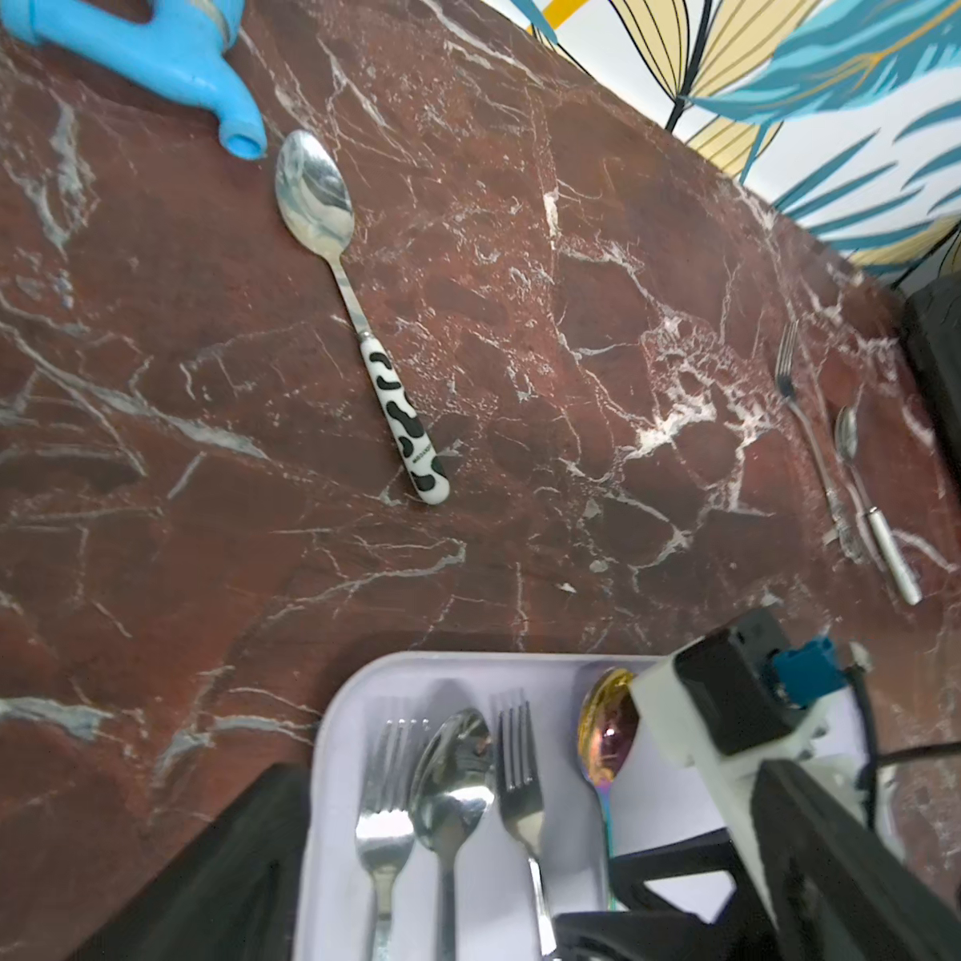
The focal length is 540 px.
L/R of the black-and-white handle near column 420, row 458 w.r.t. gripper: Left.
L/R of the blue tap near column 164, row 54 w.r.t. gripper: Left.
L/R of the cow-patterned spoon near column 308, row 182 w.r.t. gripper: Left.
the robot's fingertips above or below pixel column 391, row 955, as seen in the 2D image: Above.
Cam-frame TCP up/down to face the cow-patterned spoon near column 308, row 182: Up.
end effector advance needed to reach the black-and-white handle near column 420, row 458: 169 millimetres.
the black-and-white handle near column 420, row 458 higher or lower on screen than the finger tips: Higher.
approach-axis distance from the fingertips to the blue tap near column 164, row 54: 225 millimetres.
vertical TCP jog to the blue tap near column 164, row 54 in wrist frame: 136 millimetres up.
